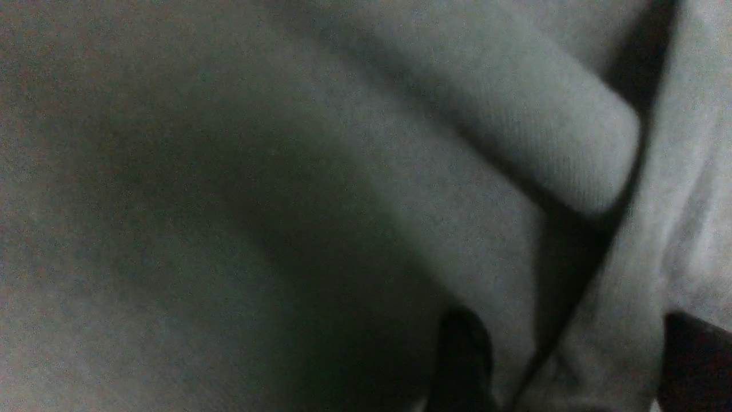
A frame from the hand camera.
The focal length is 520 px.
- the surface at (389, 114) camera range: 12.0 centimeters
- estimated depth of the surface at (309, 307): 12.7 centimeters
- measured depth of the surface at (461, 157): 12.4 centimeters
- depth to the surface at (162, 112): 11.4 centimeters
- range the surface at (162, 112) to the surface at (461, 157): 6.8 centimeters
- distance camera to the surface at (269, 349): 12.6 centimeters
